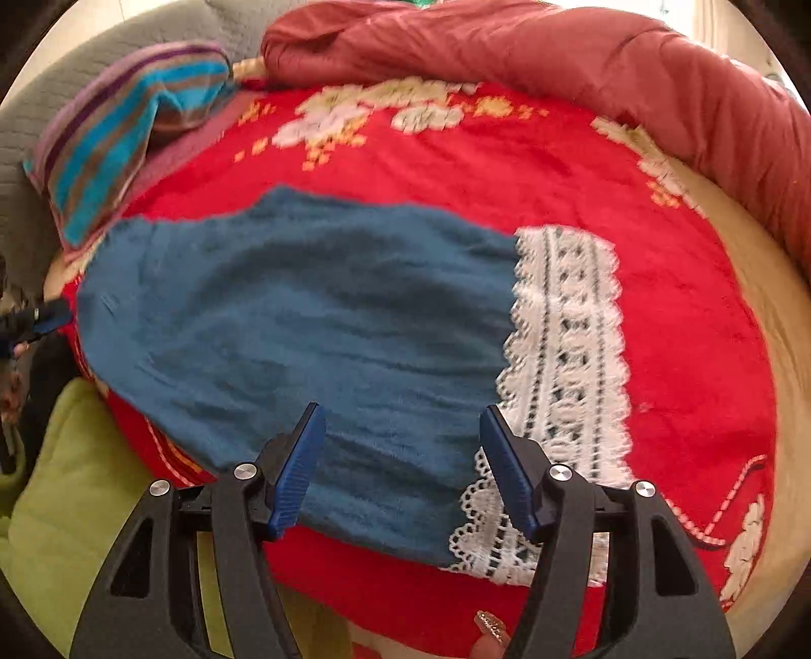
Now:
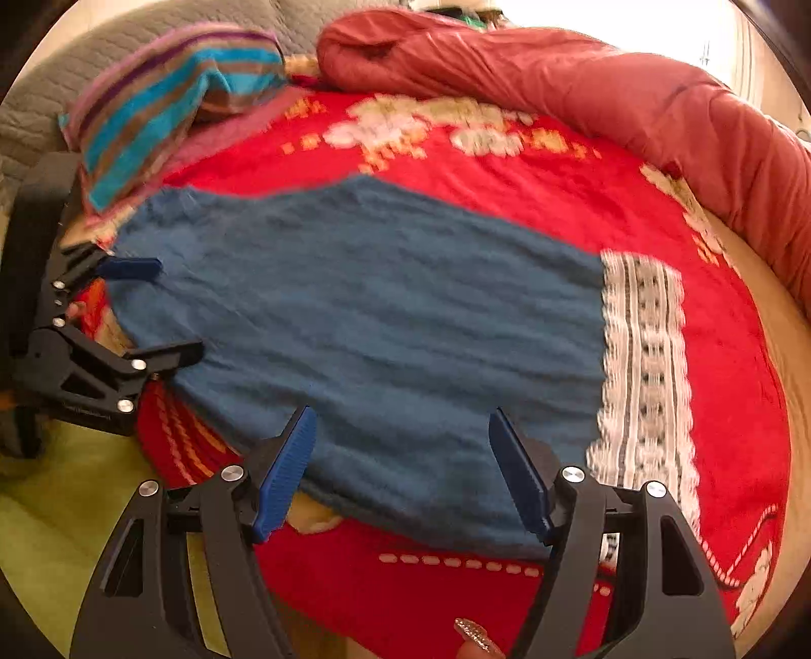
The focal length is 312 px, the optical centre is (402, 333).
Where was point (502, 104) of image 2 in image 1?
[446, 77]
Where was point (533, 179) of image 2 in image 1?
[473, 147]
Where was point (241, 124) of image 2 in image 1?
[196, 138]
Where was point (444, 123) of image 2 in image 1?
[385, 106]
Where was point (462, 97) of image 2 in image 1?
[406, 76]
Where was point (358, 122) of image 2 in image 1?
[304, 119]
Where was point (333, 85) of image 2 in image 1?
[282, 83]
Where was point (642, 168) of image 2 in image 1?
[594, 120]
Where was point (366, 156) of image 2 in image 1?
[309, 152]
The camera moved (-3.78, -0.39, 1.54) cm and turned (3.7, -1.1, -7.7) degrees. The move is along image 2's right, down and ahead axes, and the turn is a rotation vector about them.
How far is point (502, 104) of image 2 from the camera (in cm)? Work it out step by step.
In image 1: (446, 77)
Lens distortion: too large to triangulate
Depth ~ 46.2 cm
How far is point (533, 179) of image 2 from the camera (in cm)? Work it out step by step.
In image 1: (473, 147)
Lens distortion: too large to triangulate
Depth ~ 30.9 cm
